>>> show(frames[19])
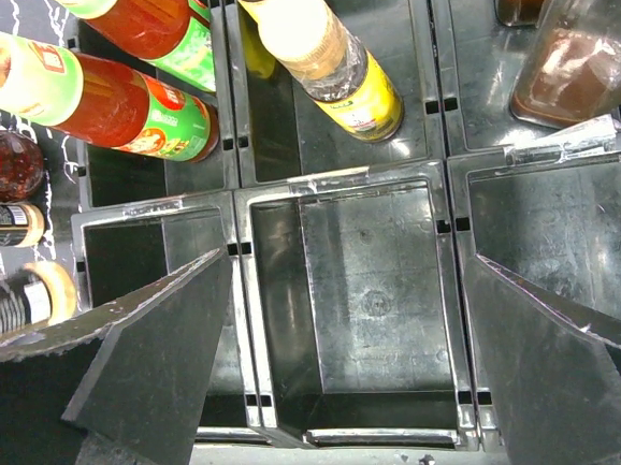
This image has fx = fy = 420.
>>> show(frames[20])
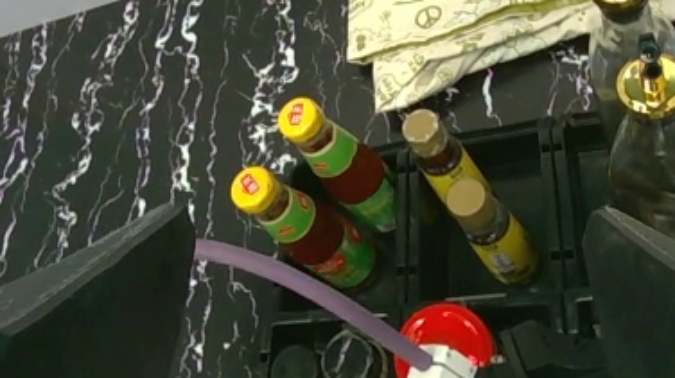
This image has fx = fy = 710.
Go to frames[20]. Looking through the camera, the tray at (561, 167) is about 21.6 inches away.
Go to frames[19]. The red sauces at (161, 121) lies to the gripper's left.
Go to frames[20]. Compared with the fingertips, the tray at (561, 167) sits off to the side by 5.4 inches to the right.
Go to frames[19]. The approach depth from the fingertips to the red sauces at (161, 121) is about 5.5 inches.
